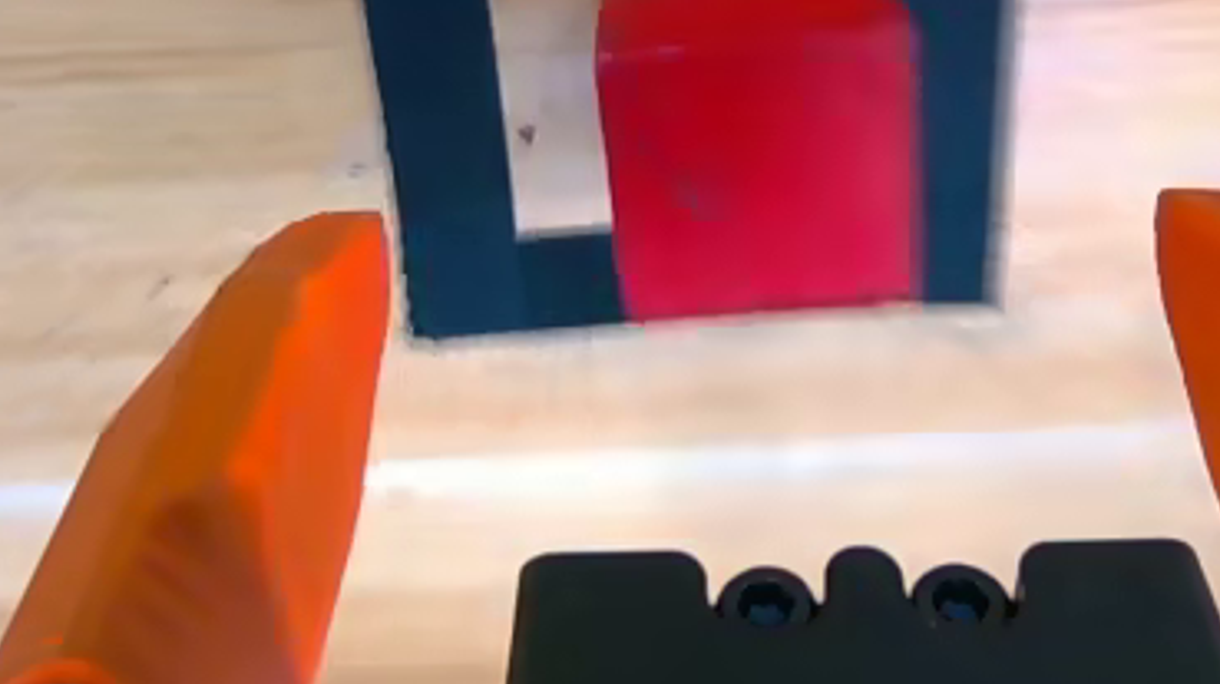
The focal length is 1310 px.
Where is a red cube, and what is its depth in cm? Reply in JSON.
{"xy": [762, 173], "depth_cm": 16.9}
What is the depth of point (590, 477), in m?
0.241
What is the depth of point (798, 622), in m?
0.076
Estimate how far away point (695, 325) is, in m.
0.227
